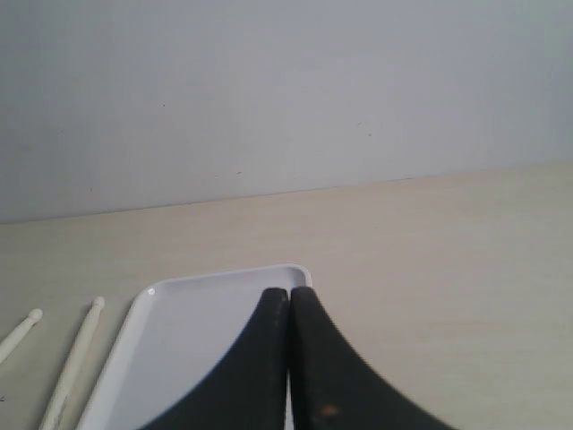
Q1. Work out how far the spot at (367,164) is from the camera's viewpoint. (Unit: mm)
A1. Estimated at 679mm.

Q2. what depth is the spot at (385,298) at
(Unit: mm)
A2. The camera is 437mm from the spot at (385,298).

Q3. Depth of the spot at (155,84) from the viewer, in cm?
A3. The depth is 63.1cm.

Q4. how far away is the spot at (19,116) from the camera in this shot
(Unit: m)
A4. It's roughly 0.663m from the lens.

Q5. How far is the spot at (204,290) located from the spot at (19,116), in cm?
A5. It's about 41.6cm.

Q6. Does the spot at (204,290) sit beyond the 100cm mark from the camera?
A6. No

